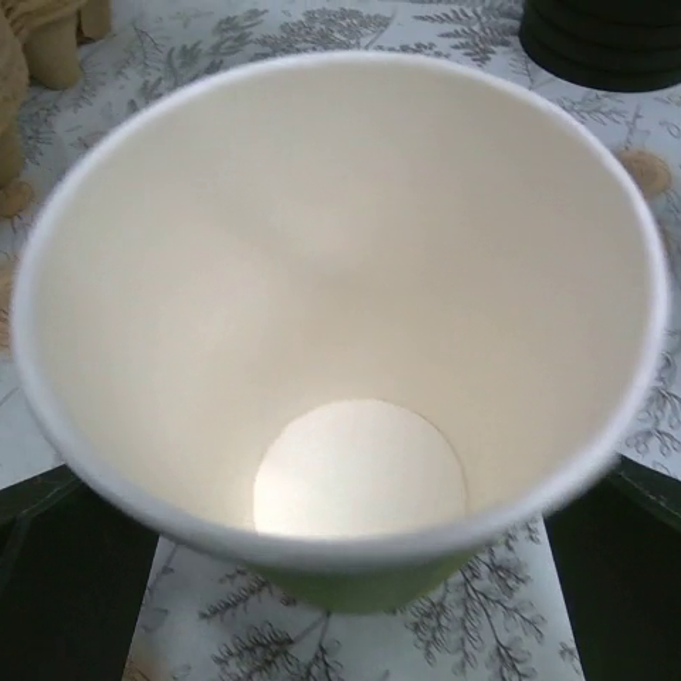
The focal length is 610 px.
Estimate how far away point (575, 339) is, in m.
0.101
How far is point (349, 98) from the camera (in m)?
0.111
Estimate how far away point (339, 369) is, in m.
0.156
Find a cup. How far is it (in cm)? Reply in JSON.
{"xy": [349, 230], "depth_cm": 12.9}
